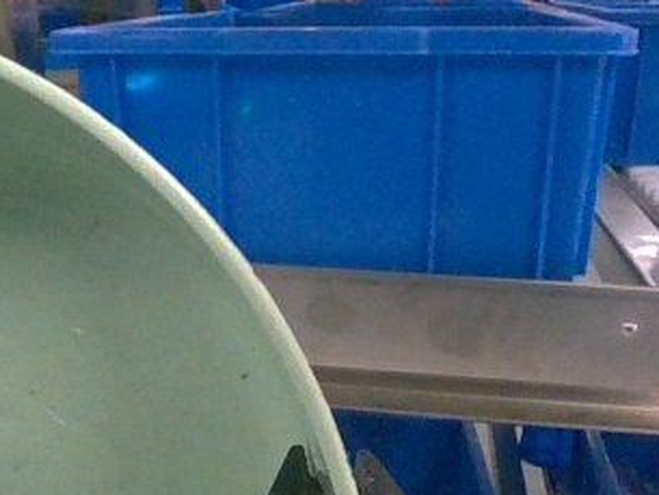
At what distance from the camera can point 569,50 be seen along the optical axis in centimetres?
50.9

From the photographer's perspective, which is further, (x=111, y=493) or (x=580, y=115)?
(x=580, y=115)

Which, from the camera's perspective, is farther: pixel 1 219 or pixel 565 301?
pixel 565 301

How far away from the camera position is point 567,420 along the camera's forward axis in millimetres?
575

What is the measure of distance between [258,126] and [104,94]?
10.5 centimetres

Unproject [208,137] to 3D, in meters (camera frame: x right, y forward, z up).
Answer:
(-0.078, 0.561, 0.071)

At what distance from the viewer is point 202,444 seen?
10.7 cm

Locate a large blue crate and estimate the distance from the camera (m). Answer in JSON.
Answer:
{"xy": [379, 130], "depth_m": 0.543}

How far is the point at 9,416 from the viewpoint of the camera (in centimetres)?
11.9

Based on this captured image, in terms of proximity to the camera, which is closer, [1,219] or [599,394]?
[1,219]

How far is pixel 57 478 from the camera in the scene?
4.67 inches

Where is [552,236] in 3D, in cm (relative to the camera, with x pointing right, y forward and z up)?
(13.6, 55.4, 0.6)

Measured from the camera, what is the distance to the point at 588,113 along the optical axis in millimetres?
527

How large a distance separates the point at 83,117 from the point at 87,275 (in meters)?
0.043

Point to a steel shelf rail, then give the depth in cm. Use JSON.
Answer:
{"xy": [582, 355], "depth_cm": 55.8}

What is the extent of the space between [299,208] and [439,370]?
138 mm

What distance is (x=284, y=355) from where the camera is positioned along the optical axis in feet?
0.273

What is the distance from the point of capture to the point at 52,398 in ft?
0.387
